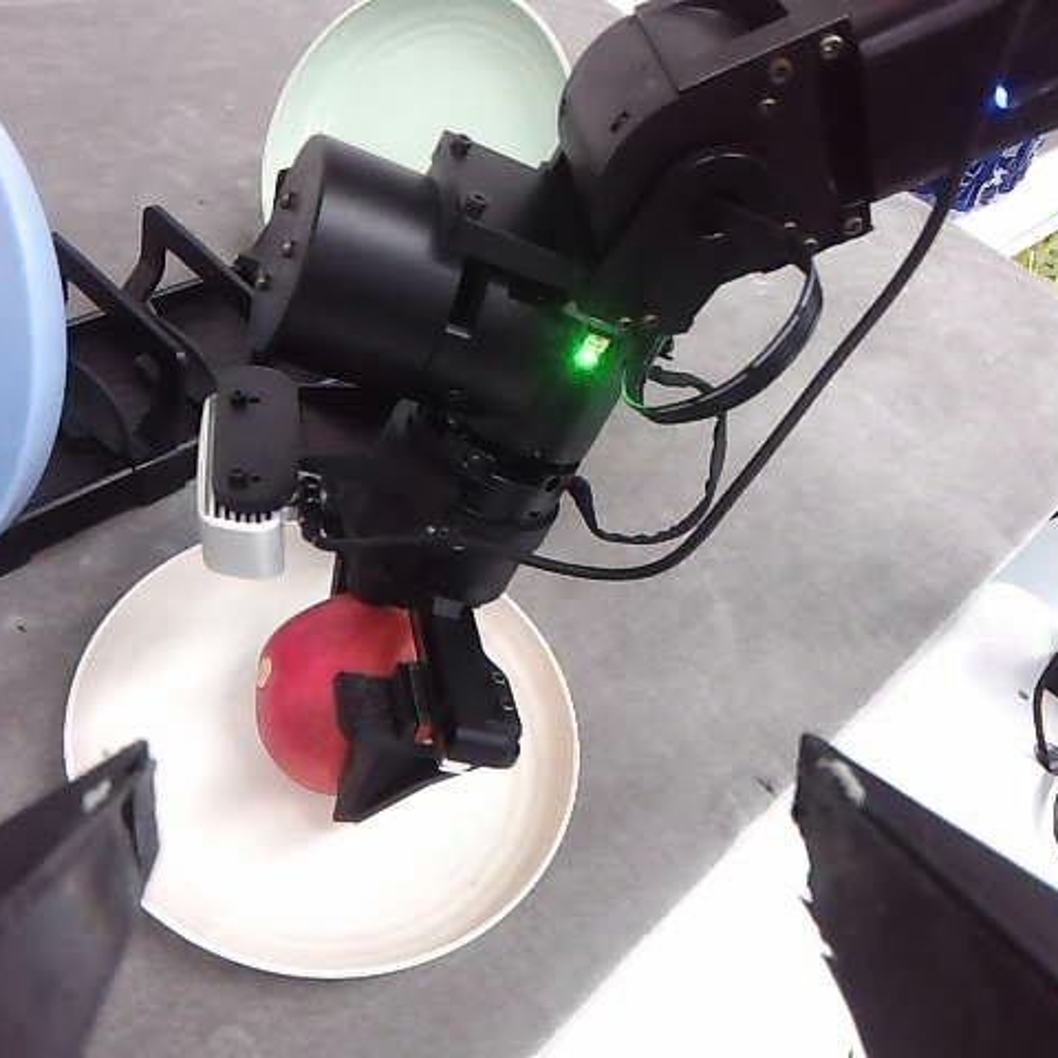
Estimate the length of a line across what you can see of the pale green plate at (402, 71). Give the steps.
True size ~ 17.7 cm
Edges: (274, 117), (564, 60)
Size in the image = sqrt((564 - 274)**2 + (117 - 60)**2) = 296 px
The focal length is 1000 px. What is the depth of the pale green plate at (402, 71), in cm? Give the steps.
Distance = focal length * true size / size in the image = 1000 * 17.7 / 296 = 59.8 cm
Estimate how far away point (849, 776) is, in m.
0.112
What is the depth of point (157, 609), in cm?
42.4
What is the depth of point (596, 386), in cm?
27.6
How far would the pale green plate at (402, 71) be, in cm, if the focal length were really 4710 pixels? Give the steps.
Distance = focal length * true size / size in the image = 4710 * 17.7 / 296 = 281.6 cm
